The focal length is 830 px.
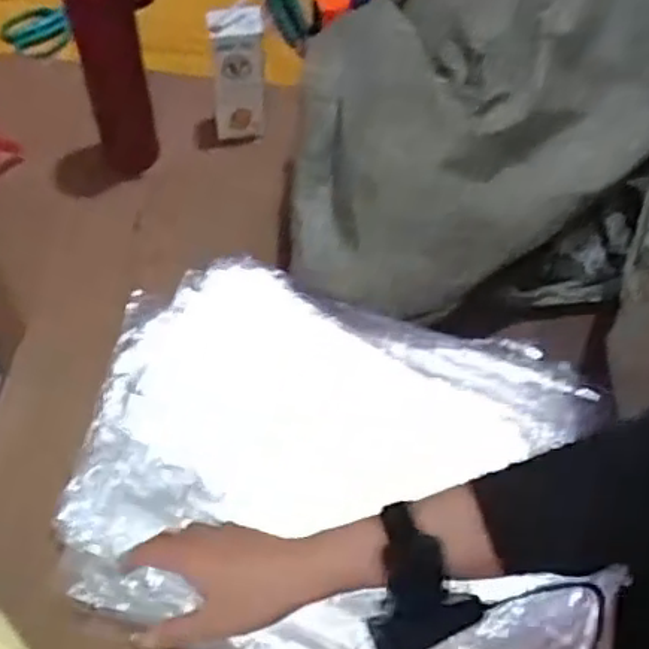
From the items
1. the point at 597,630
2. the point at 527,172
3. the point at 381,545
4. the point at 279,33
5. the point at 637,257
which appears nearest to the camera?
the point at 381,545

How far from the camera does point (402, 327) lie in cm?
76.9

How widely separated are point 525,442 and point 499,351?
10.5 cm

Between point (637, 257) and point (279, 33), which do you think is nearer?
point (637, 257)

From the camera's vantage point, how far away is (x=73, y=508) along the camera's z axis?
66.6 cm

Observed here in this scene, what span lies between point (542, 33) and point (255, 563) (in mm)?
504

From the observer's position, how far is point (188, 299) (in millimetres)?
788

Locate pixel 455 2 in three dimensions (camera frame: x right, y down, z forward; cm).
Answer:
(11.8, -29.3, 84.8)

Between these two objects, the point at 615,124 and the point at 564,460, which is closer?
the point at 564,460

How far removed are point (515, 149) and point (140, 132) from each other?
0.375 meters

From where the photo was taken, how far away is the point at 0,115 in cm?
103.1

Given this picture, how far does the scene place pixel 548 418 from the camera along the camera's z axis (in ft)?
2.341

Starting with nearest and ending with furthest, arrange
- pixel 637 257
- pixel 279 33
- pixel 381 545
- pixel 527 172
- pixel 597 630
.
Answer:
pixel 381 545, pixel 597 630, pixel 637 257, pixel 527 172, pixel 279 33

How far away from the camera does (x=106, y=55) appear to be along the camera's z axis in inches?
31.73

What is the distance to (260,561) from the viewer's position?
478 millimetres

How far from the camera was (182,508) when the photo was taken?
2.140 ft

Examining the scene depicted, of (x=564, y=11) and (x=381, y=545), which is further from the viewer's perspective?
(x=564, y=11)

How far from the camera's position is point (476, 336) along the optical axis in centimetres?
79.2

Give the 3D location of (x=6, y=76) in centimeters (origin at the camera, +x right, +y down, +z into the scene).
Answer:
(-37.6, -28.8, 100.3)

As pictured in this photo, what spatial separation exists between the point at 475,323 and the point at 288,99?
30.6 centimetres

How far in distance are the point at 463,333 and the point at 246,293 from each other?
0.204 meters

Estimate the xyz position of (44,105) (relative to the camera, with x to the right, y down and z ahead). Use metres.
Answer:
(-0.344, -0.263, 1.036)

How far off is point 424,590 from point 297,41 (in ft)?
2.379
